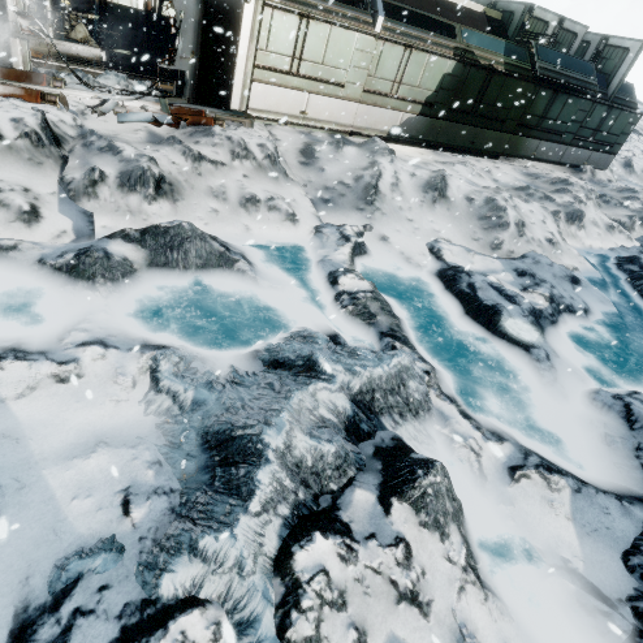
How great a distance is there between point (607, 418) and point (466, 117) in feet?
41.1

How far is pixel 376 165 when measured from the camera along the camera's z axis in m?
11.2

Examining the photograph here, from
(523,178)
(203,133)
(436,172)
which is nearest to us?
(203,133)

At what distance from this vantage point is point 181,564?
3.06m

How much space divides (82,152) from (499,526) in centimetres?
902

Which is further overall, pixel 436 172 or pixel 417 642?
pixel 436 172

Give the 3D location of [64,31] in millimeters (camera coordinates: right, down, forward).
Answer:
(-9923, -11149, 15059)

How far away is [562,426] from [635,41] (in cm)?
1914

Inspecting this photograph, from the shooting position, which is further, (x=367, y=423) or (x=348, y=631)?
(x=367, y=423)

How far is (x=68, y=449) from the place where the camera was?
374 centimetres

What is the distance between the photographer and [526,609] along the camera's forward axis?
4.16 meters

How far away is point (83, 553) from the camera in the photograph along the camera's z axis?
3.05 m

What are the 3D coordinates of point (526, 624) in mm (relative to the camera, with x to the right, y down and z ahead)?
(1831, 2736, 3987)

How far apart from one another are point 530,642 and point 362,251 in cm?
668

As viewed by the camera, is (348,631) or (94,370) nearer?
(348,631)

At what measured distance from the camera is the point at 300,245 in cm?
869

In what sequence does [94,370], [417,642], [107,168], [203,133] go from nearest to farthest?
[417,642], [94,370], [107,168], [203,133]

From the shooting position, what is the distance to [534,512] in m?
4.81

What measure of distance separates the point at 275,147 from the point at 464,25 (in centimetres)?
954

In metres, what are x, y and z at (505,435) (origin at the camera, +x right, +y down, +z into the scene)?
(2.36, 1.47, 5.65)

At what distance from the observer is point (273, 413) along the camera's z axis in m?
4.21

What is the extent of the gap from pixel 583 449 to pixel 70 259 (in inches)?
304

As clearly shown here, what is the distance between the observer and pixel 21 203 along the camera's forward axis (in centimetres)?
613
